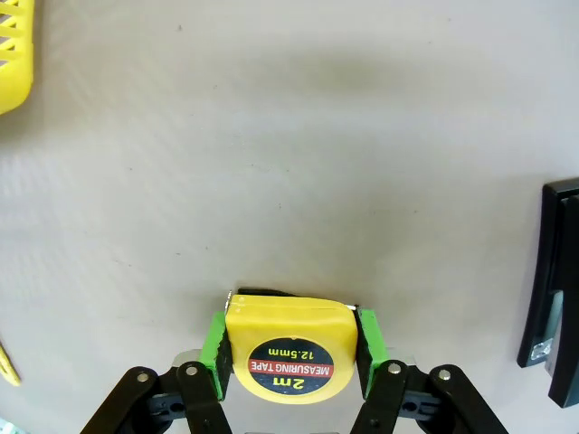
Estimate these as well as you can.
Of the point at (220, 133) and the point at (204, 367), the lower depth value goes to the point at (204, 367).
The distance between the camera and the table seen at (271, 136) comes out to 0.13 m.
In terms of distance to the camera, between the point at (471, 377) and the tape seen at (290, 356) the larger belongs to the point at (471, 377).
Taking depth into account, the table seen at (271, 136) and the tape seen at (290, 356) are 0.09 m apart.
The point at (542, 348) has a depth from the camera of 0.15 m.
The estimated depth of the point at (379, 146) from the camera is 0.13 m.
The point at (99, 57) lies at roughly 0.12 m from the camera.
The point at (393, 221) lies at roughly 0.14 m from the camera.
